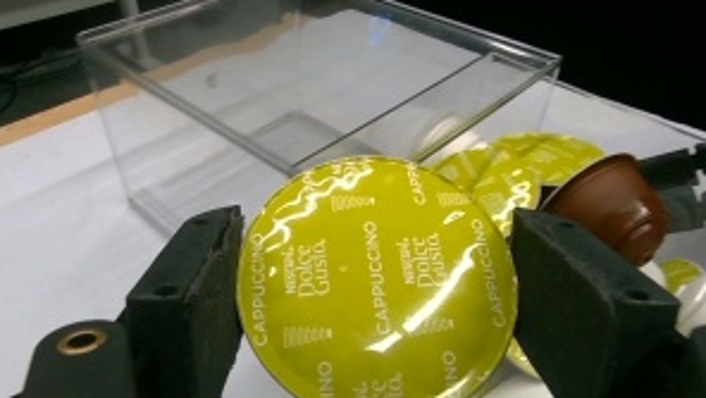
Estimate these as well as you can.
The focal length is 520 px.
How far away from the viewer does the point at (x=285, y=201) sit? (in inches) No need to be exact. Estimated at 4 inches.
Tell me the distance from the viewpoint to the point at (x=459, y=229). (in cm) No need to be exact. 10 centimetres or so.
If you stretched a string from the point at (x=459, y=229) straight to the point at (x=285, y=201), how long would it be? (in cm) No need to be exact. Around 3 centimetres.
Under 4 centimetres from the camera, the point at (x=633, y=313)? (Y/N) N
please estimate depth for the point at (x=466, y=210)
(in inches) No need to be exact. That's 4 inches.
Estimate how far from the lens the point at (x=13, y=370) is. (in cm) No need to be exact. Estimated at 30 centimetres.
